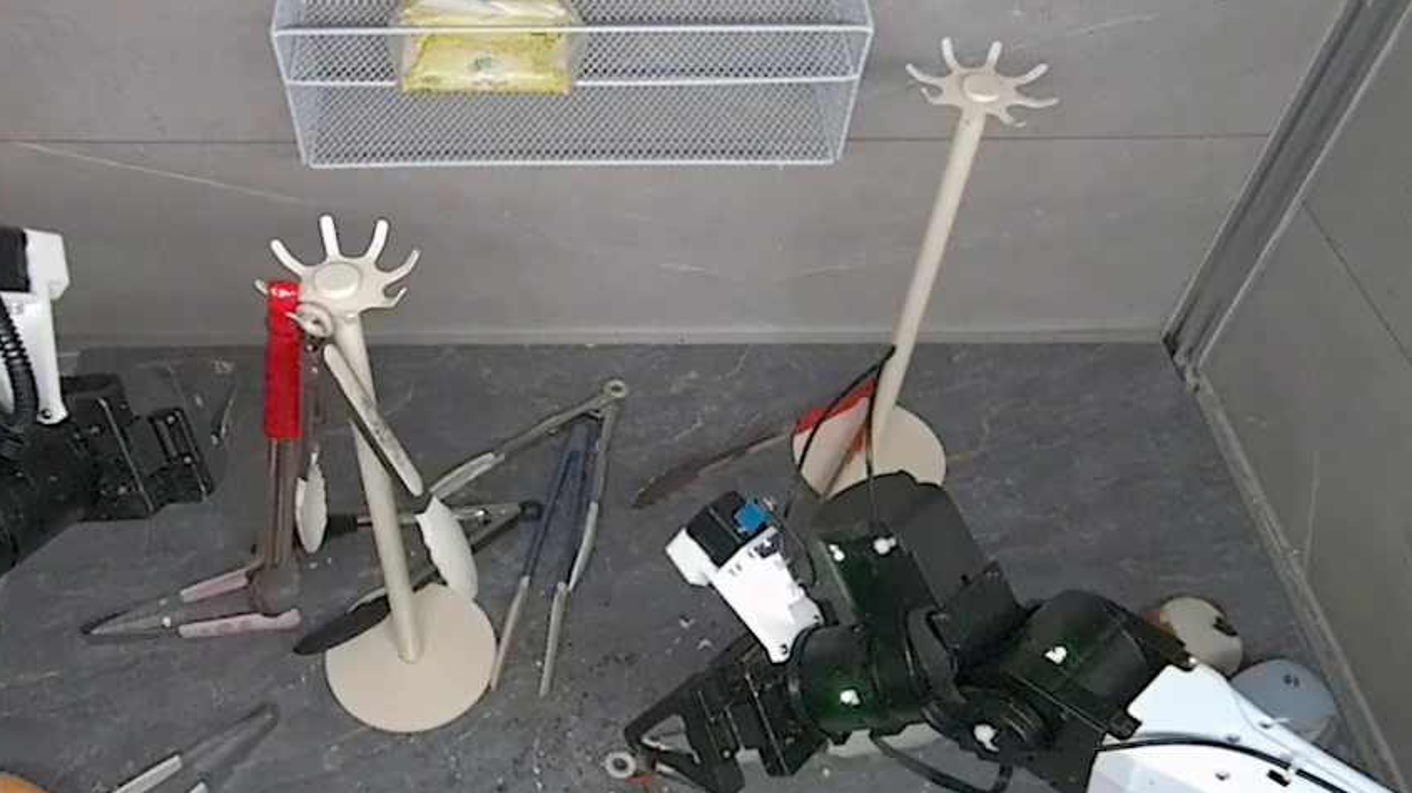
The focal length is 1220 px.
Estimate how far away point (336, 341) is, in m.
0.720
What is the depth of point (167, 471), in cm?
57.9
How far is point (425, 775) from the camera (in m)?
0.941
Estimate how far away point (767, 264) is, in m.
1.205
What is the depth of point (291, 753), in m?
0.959
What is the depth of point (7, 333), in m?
0.504
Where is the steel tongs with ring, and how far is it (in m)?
(612, 391), 1.176 m
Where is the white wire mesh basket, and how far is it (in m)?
(754, 62), 0.906 m
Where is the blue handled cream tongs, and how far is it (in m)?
(585, 473), 1.119 m
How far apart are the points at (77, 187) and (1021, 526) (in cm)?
90.9
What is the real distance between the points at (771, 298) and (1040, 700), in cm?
76.6
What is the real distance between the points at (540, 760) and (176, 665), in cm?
31.2
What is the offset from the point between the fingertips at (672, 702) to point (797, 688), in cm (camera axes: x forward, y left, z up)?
-9.2, -5.8, 2.6
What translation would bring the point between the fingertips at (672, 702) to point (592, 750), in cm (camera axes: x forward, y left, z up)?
20.5, 4.1, -8.1
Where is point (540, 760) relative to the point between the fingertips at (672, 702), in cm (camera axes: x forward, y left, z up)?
20.3, 8.2, -8.8
